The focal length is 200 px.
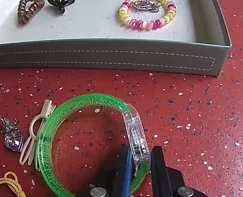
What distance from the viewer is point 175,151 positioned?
0.135 metres

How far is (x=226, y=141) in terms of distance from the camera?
13.4 centimetres

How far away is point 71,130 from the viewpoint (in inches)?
5.95

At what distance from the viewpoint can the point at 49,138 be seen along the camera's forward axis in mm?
133

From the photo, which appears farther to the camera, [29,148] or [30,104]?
[30,104]

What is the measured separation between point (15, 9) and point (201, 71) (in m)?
0.286

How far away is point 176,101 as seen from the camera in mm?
156

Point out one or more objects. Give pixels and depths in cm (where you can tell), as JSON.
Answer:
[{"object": "pink-yellow coil bracelet", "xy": [147, 14]}, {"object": "grey tray", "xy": [92, 60], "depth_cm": 17.2}, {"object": "beige hair clip", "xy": [34, 133]}, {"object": "brown coil hair tie", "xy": [30, 7]}, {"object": "green glitter bangle", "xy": [66, 141]}, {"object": "silver heart charm", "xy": [13, 133], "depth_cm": 14.7}]

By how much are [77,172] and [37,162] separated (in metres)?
0.031

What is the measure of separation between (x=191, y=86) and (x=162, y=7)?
113mm

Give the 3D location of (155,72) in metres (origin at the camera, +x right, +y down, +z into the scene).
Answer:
(0.029, -0.022, 0.173)

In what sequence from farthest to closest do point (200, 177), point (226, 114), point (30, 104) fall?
1. point (30, 104)
2. point (226, 114)
3. point (200, 177)

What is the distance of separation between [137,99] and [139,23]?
8.5cm

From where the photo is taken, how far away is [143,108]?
0.155 m

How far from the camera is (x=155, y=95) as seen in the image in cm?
16.1

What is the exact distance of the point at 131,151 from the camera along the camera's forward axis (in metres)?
0.116

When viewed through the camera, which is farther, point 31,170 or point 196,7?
point 196,7

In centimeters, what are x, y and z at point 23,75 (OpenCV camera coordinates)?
(-9.9, -2.3, 18.8)
